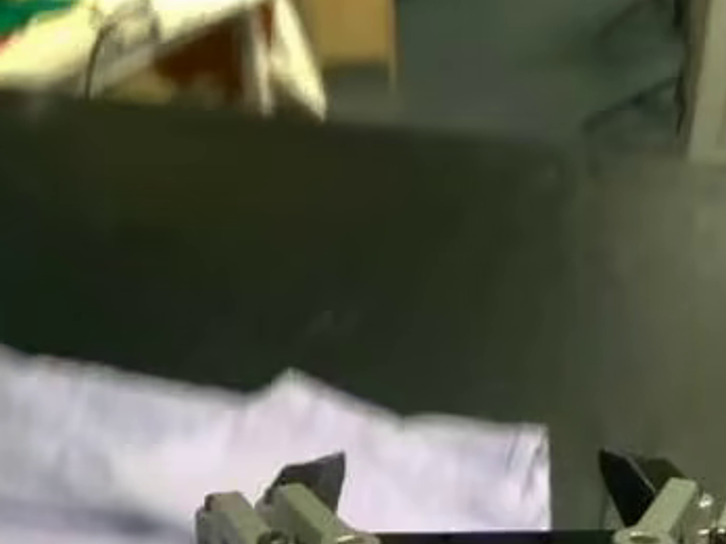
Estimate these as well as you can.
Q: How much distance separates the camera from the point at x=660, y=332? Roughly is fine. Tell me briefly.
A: Close to 38cm.
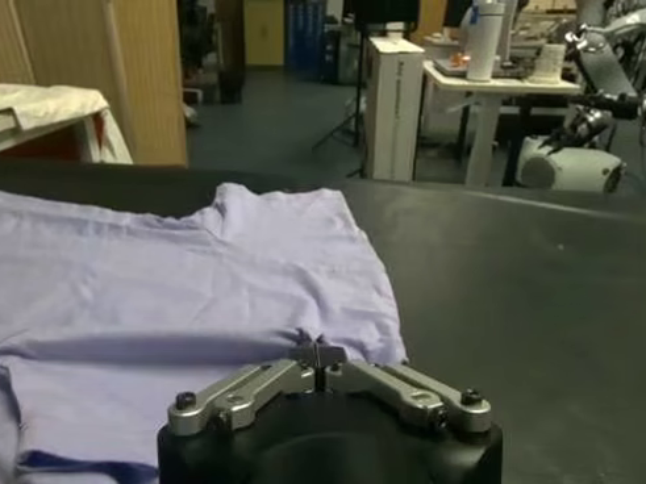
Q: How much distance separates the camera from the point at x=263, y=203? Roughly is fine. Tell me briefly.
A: Close to 47cm.
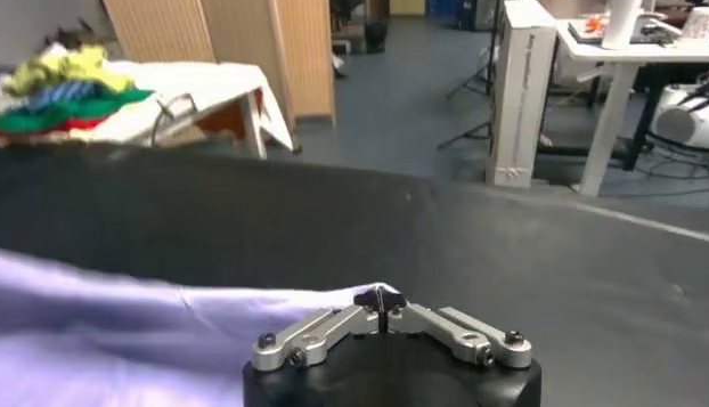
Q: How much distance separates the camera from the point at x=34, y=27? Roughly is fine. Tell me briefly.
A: Close to 307cm.
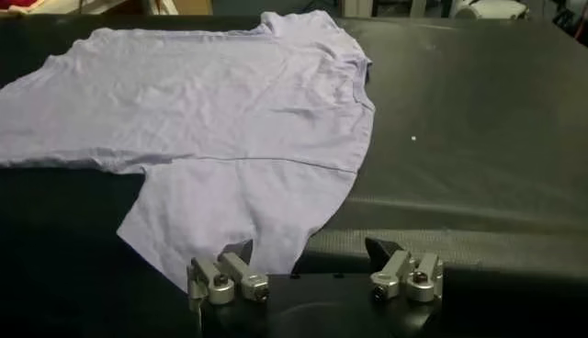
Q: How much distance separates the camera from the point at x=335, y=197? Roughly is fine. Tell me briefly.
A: Close to 29cm.
